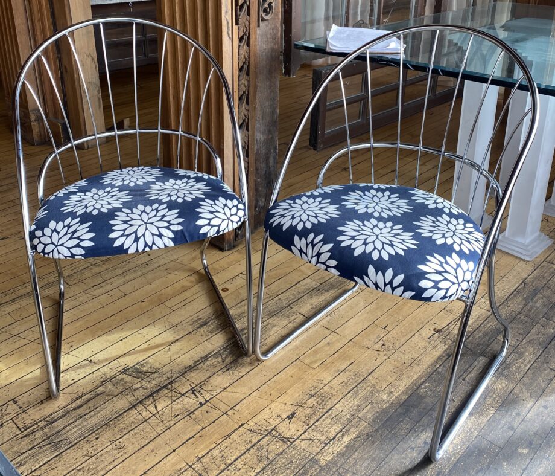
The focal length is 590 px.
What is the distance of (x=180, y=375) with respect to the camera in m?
1.48

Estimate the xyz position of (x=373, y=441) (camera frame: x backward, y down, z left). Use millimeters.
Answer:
(-1295, 449, -212)

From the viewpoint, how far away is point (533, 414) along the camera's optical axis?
4.50ft

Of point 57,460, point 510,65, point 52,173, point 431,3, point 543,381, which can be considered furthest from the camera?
point 431,3

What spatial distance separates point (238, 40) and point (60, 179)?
1194 millimetres

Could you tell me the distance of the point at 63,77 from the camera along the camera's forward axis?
2.94 meters

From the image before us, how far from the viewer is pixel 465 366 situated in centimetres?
152

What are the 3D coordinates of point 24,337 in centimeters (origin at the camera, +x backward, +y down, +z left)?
(-162, 27, 70)

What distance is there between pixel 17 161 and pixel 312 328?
877 millimetres

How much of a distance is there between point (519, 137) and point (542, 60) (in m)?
0.34

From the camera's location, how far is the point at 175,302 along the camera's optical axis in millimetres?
1780

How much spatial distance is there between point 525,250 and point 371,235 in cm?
105

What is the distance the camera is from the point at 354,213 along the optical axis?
130 cm

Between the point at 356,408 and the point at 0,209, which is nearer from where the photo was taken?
the point at 356,408

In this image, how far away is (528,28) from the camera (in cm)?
239

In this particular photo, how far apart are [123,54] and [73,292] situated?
119 inches

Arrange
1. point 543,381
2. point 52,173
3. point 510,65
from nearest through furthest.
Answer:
point 543,381 < point 510,65 < point 52,173

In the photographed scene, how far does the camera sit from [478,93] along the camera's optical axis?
6.48ft

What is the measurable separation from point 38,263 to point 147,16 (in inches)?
117

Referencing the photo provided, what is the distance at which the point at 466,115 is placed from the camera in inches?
79.7

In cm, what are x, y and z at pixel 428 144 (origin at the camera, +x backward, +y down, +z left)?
(-312, -50, -80)

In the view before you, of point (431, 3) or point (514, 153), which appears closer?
point (514, 153)

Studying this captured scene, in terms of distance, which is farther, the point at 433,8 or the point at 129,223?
the point at 433,8
